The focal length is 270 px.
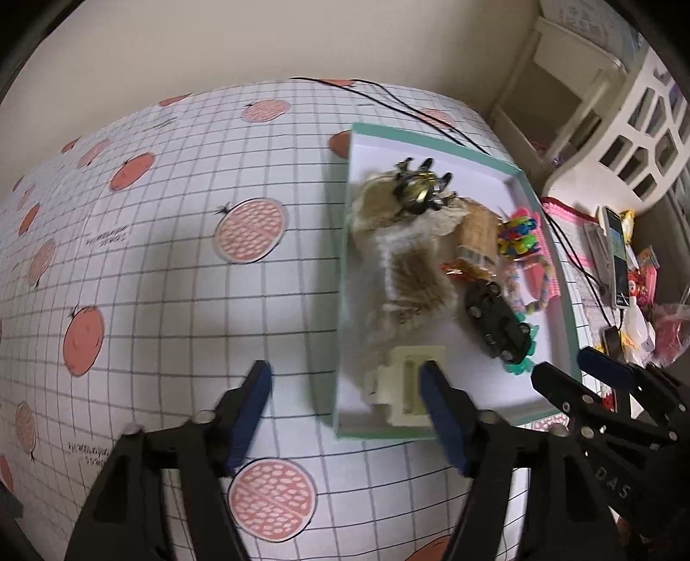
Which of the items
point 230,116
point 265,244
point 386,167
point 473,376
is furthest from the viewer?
point 230,116

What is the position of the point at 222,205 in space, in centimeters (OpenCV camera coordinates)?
(-11.4, -8.6, 22.1)

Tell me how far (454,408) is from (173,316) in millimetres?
199

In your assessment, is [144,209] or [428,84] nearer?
[144,209]

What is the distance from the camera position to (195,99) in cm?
30.0

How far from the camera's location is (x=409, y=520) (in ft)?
0.461

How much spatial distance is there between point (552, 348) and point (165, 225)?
0.402 m

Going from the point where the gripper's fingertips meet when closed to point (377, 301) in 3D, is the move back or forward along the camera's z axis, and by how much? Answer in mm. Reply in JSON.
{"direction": "forward", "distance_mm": 42}

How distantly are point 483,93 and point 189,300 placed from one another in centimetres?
65.1

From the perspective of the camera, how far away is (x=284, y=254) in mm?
209

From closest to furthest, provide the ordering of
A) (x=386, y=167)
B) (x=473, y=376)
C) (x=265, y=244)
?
1. (x=473, y=376)
2. (x=265, y=244)
3. (x=386, y=167)

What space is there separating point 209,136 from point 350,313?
286mm

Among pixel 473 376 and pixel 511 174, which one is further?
pixel 511 174

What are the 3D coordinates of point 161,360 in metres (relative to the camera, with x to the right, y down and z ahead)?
(-0.138, 0.049, 0.164)

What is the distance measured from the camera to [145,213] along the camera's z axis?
0.209 meters

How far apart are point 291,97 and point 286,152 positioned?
0.494 feet

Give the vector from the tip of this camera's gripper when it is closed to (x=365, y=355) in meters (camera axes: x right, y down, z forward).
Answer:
(0.016, 0.007, 0.054)

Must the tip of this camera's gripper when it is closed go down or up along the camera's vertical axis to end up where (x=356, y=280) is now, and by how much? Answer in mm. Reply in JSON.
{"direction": "up", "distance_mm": 48}

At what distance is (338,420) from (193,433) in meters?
0.114

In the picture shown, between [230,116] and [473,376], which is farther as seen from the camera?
[230,116]

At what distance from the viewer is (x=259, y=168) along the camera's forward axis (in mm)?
243

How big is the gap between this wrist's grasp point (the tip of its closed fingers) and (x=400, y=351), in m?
0.049

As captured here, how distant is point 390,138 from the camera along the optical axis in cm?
26.1

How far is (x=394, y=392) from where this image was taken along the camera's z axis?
15.2 cm

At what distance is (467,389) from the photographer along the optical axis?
7.17 inches

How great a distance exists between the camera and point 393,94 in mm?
349

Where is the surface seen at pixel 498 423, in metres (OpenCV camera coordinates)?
(0.049, 0.040, 0.067)
